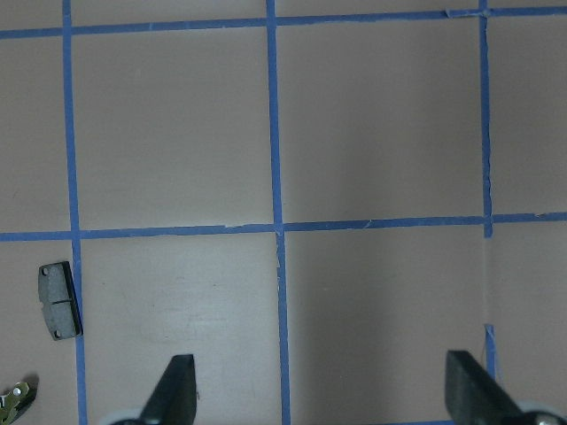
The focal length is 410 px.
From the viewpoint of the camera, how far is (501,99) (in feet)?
1.560

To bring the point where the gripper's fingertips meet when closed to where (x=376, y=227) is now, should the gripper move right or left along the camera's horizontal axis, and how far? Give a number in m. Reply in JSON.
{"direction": "right", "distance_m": 0.093}

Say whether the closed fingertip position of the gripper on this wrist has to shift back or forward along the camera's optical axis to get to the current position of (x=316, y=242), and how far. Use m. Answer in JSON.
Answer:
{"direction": "forward", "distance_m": 0.320}

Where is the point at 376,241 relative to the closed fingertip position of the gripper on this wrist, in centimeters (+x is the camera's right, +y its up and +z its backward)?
(9.3, 2.6, -31.9)

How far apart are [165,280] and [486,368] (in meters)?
0.391

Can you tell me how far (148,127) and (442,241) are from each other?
1.208 ft

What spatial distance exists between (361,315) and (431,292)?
0.086 m

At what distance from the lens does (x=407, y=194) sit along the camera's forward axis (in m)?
0.478

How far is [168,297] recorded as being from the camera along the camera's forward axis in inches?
19.04

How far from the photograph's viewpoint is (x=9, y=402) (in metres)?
0.465

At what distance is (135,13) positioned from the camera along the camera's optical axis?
0.478 meters

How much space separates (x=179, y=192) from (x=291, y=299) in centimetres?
18.1

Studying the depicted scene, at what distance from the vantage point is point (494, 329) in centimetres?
48.0

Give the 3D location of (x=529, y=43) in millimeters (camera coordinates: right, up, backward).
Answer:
(282, 198, -474)

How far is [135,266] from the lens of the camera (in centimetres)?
48.3

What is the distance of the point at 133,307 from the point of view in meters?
0.484

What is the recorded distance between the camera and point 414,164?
0.478 m

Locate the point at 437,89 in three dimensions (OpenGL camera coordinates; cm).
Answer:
(17.5, 14.4, -47.6)

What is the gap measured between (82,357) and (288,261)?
0.882 ft

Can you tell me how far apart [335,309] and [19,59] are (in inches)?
18.65

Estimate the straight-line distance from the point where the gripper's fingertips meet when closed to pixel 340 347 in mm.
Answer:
341

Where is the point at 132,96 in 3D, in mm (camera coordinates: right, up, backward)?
(-179, 137, -480)
